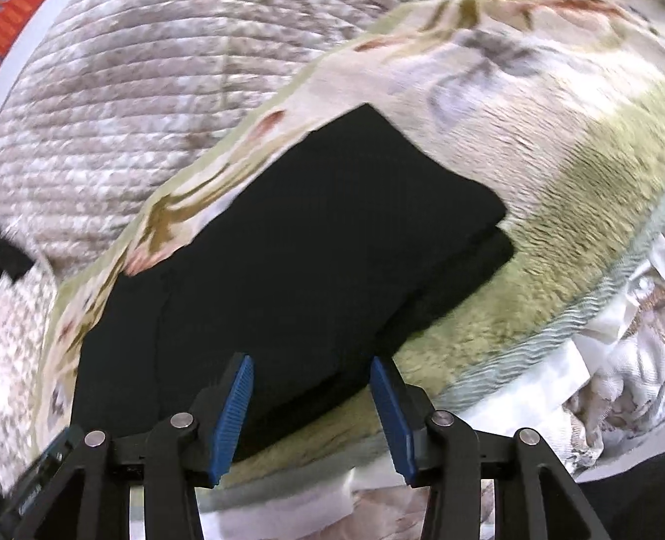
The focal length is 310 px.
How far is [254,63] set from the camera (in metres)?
0.41

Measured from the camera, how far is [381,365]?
10.5 cm

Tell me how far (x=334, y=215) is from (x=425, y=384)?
92 millimetres

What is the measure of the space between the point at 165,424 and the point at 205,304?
124 mm

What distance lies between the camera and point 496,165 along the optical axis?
14.0cm

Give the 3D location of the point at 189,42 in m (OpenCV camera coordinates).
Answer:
(-0.210, -0.359, 0.335)

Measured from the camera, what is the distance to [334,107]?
28.4 centimetres

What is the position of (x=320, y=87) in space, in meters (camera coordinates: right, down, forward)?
(-0.010, -0.221, 0.321)

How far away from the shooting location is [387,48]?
0.29 m

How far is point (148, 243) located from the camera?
1.124ft

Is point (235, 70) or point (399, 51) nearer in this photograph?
point (399, 51)

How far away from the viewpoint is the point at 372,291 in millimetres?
122

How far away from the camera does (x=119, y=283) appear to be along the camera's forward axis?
0.926 ft

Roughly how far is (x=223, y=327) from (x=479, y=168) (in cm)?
16.8

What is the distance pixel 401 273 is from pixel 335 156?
0.318ft

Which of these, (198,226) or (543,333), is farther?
(198,226)

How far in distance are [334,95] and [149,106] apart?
1.133 feet

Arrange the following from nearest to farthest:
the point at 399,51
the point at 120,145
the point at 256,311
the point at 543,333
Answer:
the point at 543,333, the point at 256,311, the point at 399,51, the point at 120,145

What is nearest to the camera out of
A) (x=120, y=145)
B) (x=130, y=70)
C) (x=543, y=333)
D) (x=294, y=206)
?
(x=543, y=333)

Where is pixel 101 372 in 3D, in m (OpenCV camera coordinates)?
(-0.217, 0.096, 0.214)

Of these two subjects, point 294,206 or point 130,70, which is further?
point 130,70

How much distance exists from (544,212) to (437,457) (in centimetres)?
11.7

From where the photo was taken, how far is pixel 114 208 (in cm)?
47.3
